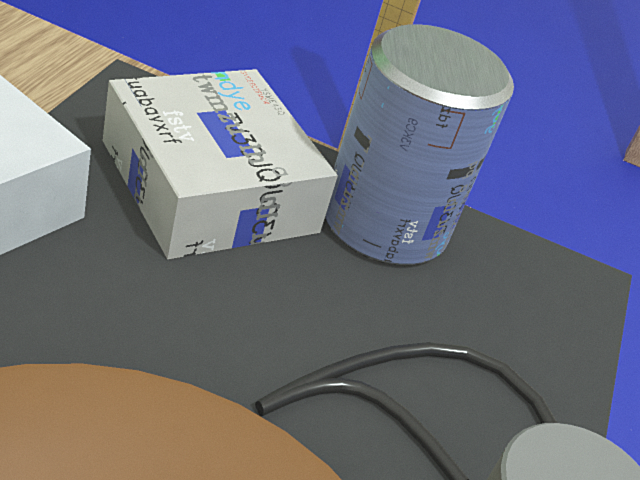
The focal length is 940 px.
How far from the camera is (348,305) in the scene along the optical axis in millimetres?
480

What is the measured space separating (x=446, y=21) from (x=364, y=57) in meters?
0.38

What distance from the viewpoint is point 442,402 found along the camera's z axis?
1.461ft

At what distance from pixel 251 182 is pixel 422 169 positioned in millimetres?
85

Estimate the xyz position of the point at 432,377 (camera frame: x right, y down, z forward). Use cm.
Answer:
(5.4, 6.7, 45.6)

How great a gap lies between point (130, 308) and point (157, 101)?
0.398 ft

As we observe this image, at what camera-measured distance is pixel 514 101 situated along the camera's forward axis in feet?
7.50

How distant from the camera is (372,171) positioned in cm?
47.7

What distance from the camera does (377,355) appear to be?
0.45m

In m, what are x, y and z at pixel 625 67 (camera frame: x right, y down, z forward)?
(0.836, -0.472, 2.578)

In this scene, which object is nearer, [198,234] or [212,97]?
[198,234]

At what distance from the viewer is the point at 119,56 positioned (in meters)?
0.60

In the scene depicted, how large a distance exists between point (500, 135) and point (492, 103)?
174.1 centimetres

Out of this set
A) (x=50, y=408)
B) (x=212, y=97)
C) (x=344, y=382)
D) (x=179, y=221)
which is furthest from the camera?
(x=212, y=97)

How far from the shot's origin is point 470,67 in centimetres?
46.7

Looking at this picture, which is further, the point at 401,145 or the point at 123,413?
the point at 401,145

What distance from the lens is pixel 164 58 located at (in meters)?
2.06

